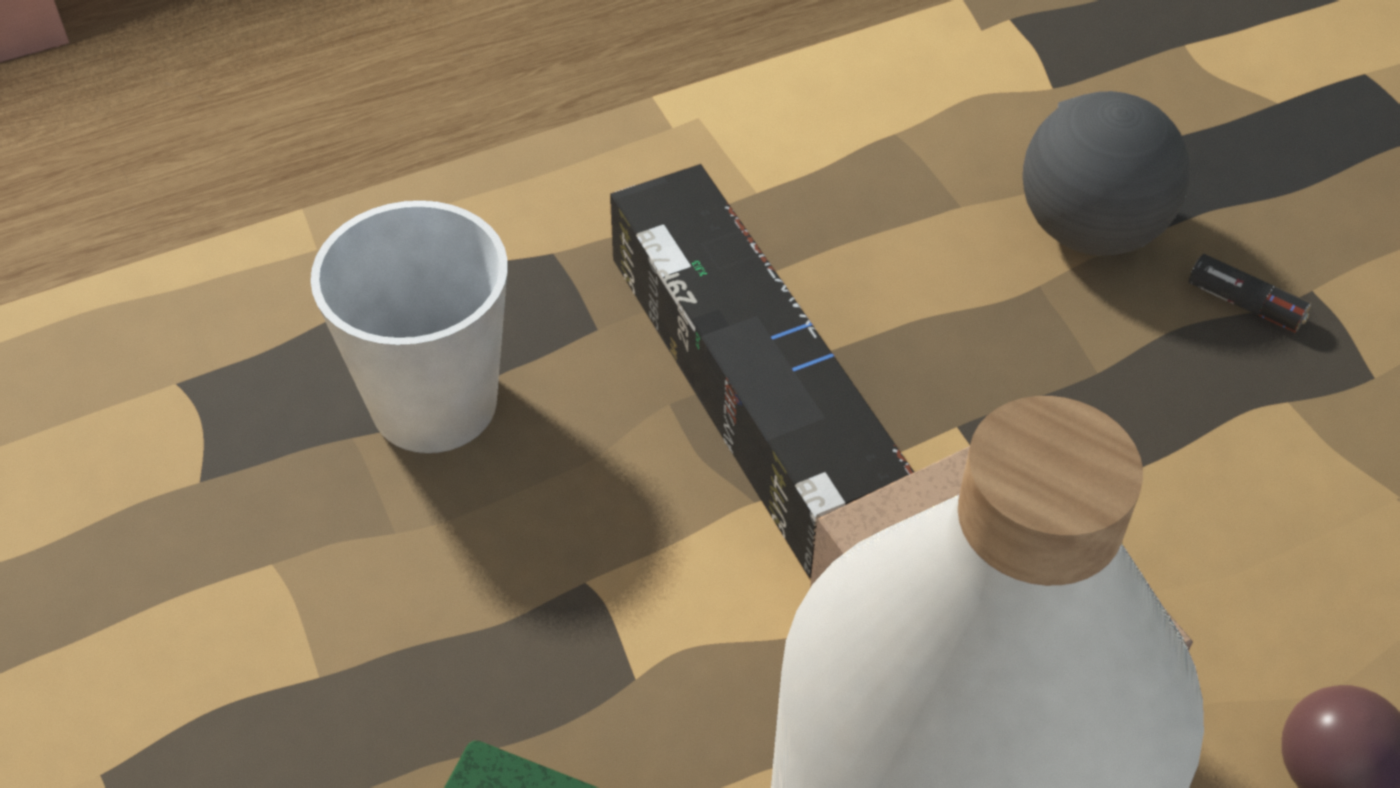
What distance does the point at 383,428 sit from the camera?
0.675 metres

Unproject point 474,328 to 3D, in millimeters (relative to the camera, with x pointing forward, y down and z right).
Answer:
(622, -24, -83)

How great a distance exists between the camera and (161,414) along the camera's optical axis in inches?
27.22

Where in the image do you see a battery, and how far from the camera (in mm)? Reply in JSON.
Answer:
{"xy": [1249, 293], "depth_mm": 721}

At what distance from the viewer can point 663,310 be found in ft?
2.298

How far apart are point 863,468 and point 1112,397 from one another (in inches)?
5.40

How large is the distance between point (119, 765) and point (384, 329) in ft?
0.648

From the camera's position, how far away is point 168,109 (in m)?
1.813

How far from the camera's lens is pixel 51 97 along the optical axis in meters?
1.824

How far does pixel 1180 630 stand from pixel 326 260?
0.337 meters

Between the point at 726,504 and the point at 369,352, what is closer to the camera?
the point at 369,352

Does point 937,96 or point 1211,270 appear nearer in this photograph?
point 1211,270

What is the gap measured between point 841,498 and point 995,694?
30.6 centimetres

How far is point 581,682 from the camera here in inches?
24.23

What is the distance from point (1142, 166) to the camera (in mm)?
698

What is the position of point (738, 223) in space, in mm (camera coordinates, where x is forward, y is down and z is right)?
(703, -71, 16)

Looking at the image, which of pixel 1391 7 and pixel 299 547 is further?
pixel 1391 7

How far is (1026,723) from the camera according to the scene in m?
0.311
